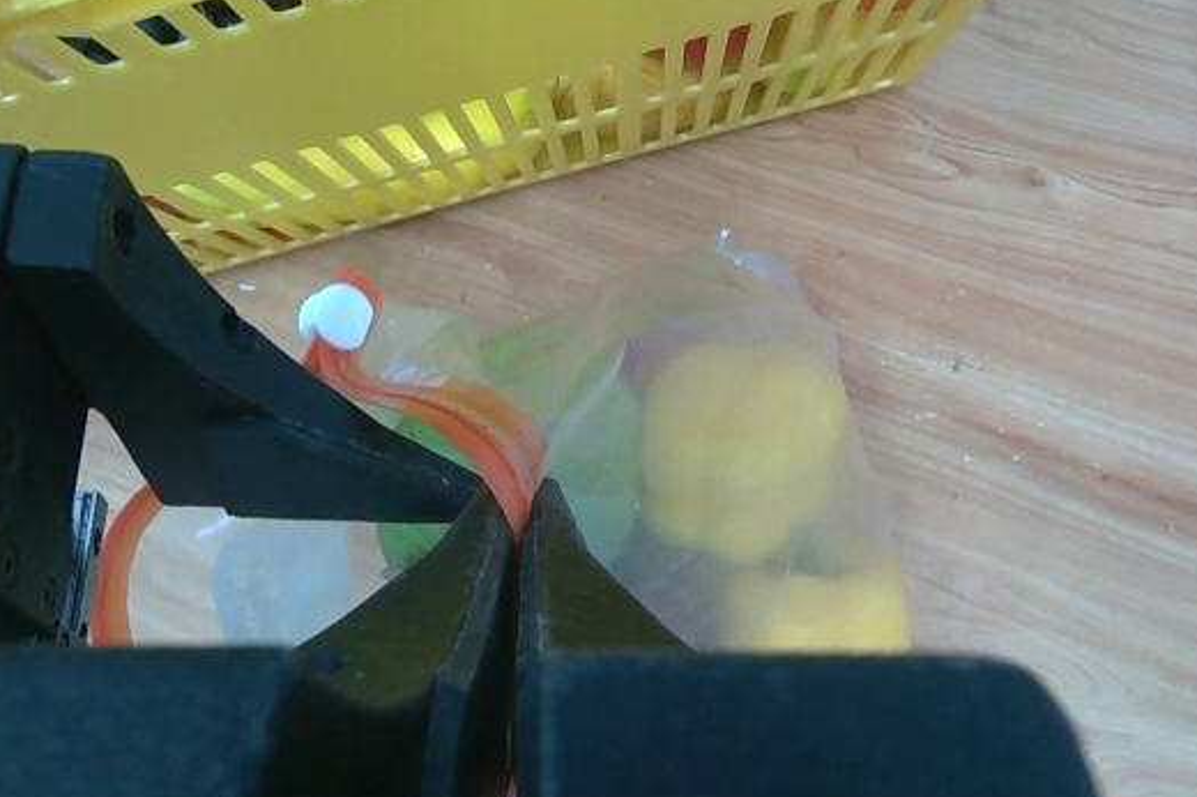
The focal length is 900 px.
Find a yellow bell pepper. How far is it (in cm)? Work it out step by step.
Position in the image: (744, 418)
Edges: (643, 441), (833, 463)
Apparent size = sqrt((833 - 643)^2 + (463 - 441)^2) = 191 px
Actual size: about 7.1 cm
Distance = focal length * actual size / apparent size = 900 * 7.1 / 191 = 33.5 cm
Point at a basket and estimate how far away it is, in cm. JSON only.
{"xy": [519, 33], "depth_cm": 26.3}
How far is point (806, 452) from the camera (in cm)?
32.4
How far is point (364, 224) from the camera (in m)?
0.395
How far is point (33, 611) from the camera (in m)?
0.132
